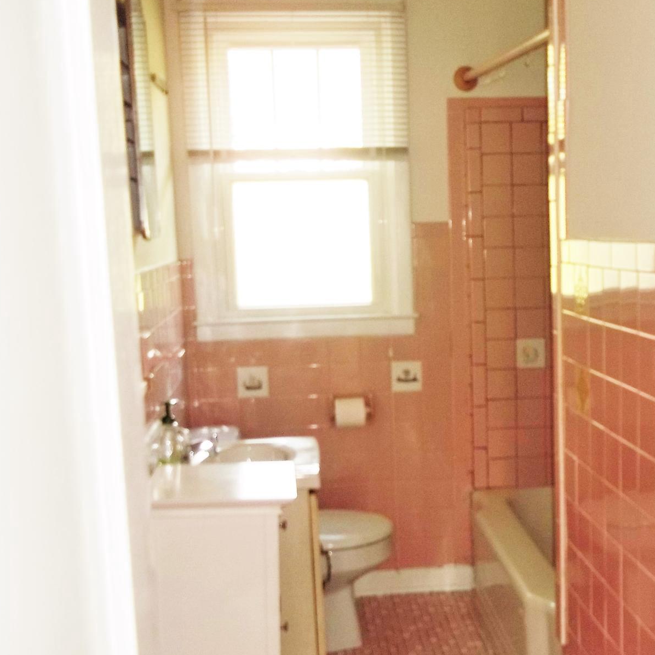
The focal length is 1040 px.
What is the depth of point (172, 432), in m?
2.584
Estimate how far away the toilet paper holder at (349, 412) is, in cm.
368.3
